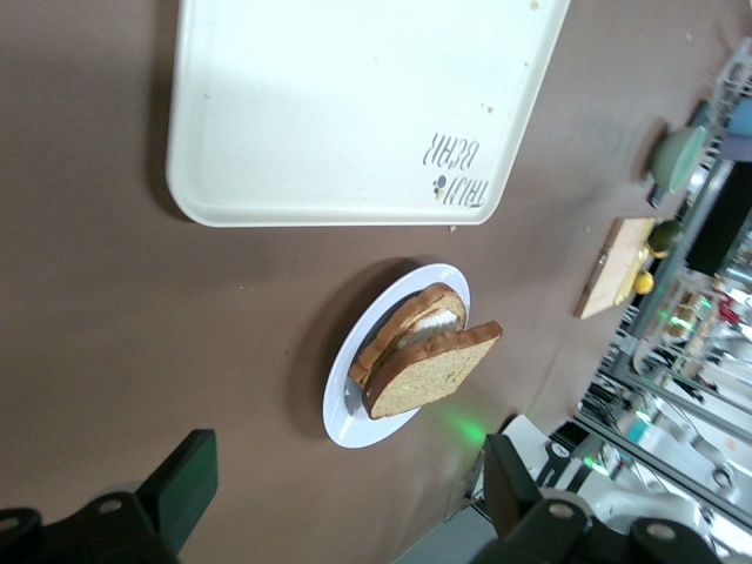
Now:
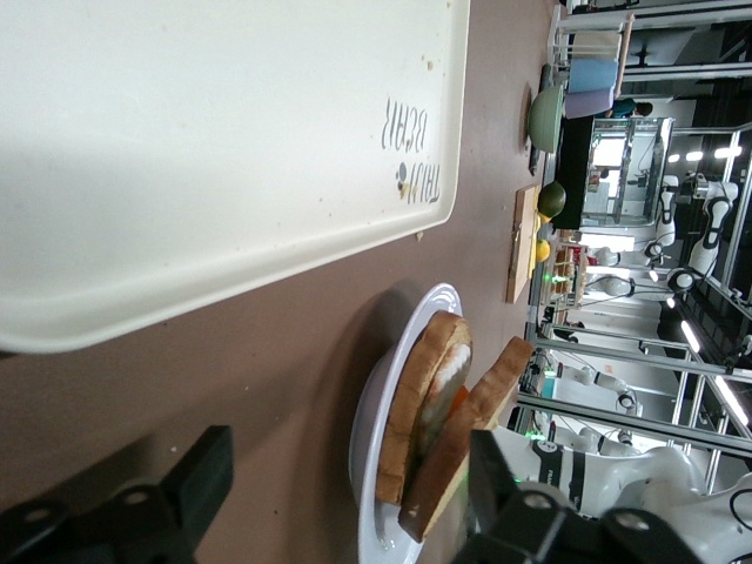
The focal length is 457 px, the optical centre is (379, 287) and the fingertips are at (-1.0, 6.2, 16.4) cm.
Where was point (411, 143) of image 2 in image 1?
[456, 163]
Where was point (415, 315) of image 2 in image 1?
[409, 274]
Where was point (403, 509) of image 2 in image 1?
[364, 390]
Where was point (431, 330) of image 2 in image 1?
[426, 292]
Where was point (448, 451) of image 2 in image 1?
[397, 362]
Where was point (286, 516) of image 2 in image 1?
[292, 359]
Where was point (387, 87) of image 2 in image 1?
[437, 123]
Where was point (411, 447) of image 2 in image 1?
[382, 357]
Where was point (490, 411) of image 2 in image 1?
[435, 352]
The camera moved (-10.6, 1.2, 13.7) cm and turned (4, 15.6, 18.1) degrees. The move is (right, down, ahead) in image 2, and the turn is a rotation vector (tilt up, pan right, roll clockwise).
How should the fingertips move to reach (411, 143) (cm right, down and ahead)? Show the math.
Match in image 1: (456, 163)
Lens distortion: small
With the camera's turn undone = (456, 163) rotated by (-4, -15.6, -18.1) degrees = (296, 198)
Shift in x = 296 - 411 = -115 px
Pixels from centre = 296 - 379 = -83 px
Depth = (focal length × move right - pixels from centre × move ahead) / shift = (457 × (-10.6) - (-83) × 13.7) / (-115) = (-4844.2 - (-1137.1)) / (-115) = -3707.1 / (-115) = 32.2 cm
Right of the camera = (x - centre x) × depth / focal length = (411 - 379) × 32.2 / 457 = 2.3 cm
Down from the camera = (y - centre y) × depth / focal length = (143 - 287) × 32.2 / 457 = -10.1 cm
Offset = (right, down, depth) - fingertips = (2.3, -10.1, 32.2) - (-1.0, 6.2, 16.4) = (3.3, -16.3, 15.8) cm
Between the fingers? no
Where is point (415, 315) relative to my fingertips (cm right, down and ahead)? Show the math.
Match in image 1: (409, 274)
Lens distortion: small
With the camera's turn undone = (409, 274) rotated by (-4, -15.6, -18.1) degrees = (285, 317)
Shift in x = 285 - 415 = -130 px
Pixels from centre = 285 - 379 = -94 px
Depth = (focal length × move right - pixels from centre × move ahead) / shift = (457 × (-10.6) - (-94) × 13.7) / (-130) = (-4844.2 - (-1287.8)) / (-130) = -3556.4 / (-130) = 27.4 cm
Right of the camera = (x - centre x) × depth / focal length = (415 - 379) × 27.4 / 457 = 2.2 cm
Down from the camera = (y - centre y) × depth / focal length = (315 - 287) × 27.4 / 457 = 1.7 cm
Offset = (right, down, depth) - fingertips = (2.2, 1.7, 27.4) - (-1.0, 6.2, 16.4) = (3.2, -4.5, 11.0) cm
Between the fingers? no
